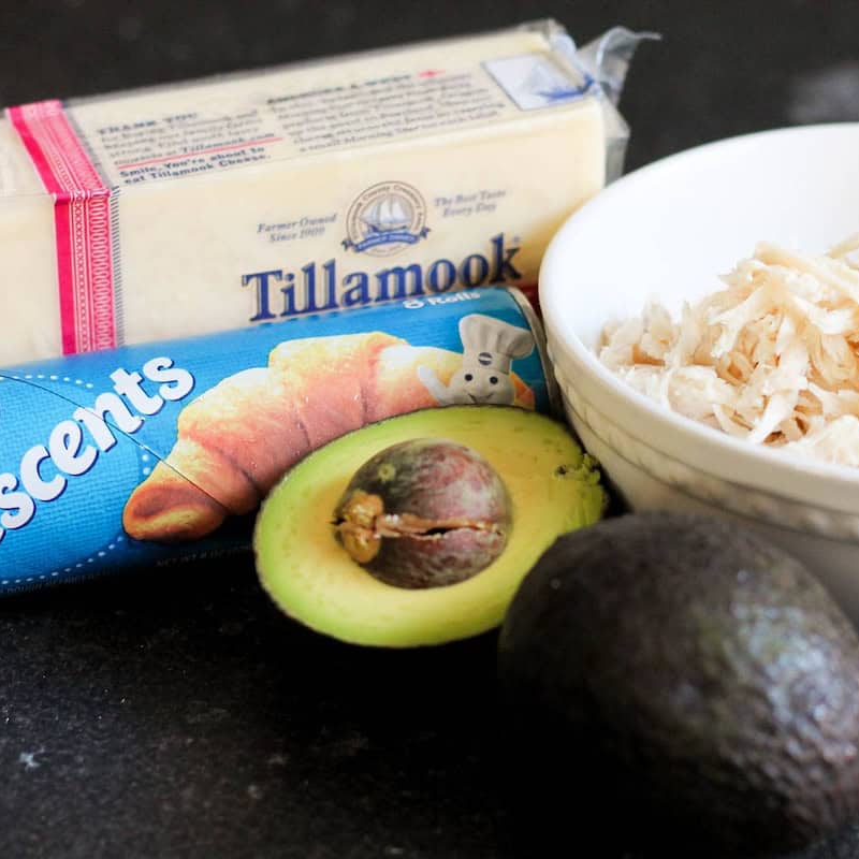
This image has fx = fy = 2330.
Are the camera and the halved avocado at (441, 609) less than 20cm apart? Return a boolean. False
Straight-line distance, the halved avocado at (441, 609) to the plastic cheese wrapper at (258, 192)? 12.0cm.
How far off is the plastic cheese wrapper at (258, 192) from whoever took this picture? 53.6cm.
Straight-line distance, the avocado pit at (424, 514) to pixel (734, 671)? 8.2cm.
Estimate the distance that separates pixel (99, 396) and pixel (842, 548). 16.7cm.
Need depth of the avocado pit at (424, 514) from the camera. 47.6cm.
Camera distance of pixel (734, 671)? 42.5cm.
